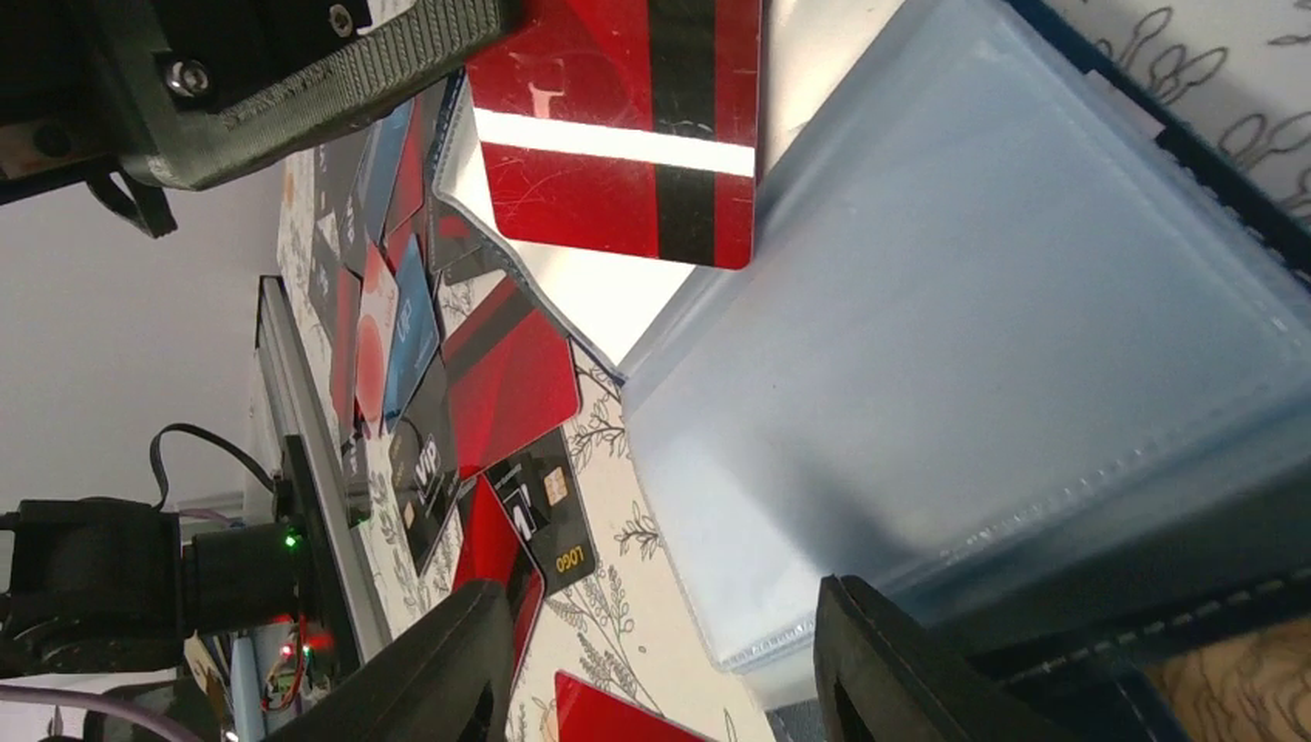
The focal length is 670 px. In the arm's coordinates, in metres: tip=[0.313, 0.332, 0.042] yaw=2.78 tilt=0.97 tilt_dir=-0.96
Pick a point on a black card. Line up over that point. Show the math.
Black card: at (534, 483)
Going straight down, the gripper lands at: (756, 591)
Error right in the image ≈ -0.106 m
Error up in the image ≈ 0.007 m
Image right, in the arm's axes = (cos(yaw), sin(yaw)) = (cos(2.78), sin(2.78)) = (-0.935, 0.354)
Image up, in the arm's axes = (-sin(yaw), cos(yaw)) = (-0.354, -0.935)
Move = error right * image right + error up * image up = -0.106 * (-0.935, 0.354) + 0.007 * (-0.354, -0.935) = (0.097, -0.044) m
Target = tip + move = (0.313, 0.332) + (0.097, -0.044) = (0.410, 0.288) m
Length of the move = sqrt(0.097^2 + (-0.044)^2) = 0.107 m
Lined up to begin with (within 0.02 m)? 0.107 >= 0.02, so no
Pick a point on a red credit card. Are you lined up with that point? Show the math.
Red credit card: at (616, 88)
Going straight down, the gripper lands at: (756, 591)
Error right in the image ≈ -0.013 m
Error up in the image ≈ 0.082 m
Image right, in the arm's axes = (cos(yaw), sin(yaw)) = (cos(2.78), sin(2.78)) = (-0.935, 0.354)
Image up, in the arm's axes = (-sin(yaw), cos(yaw)) = (-0.354, -0.935)
Move = error right * image right + error up * image up = -0.013 * (-0.935, 0.354) + 0.082 * (-0.354, -0.935) = (-0.017, -0.081) m
Target = tip + move = (0.313, 0.332) + (-0.017, -0.081) = (0.296, 0.251) m
Length of the move = sqrt((-0.017)^2 + (-0.081)^2) = 0.083 m
Lined up (within 0.02 m)? 0.083 >= 0.02, so no
